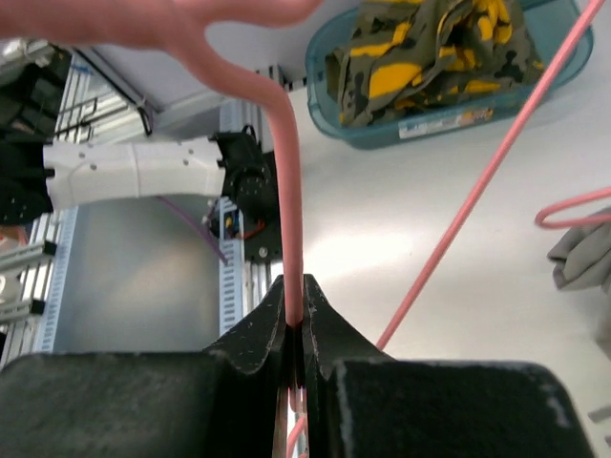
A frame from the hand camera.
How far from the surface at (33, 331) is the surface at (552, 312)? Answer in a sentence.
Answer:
The estimated distance from the surface at (33, 331) to the surface at (552, 312) is 83.1 cm.
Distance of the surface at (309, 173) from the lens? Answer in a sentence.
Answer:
The surface at (309, 173) is at a depth of 61.7 cm.
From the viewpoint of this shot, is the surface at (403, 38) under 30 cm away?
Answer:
No.
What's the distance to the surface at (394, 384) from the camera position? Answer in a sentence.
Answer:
The z-distance from the camera to the surface at (394, 384) is 3.2 cm.
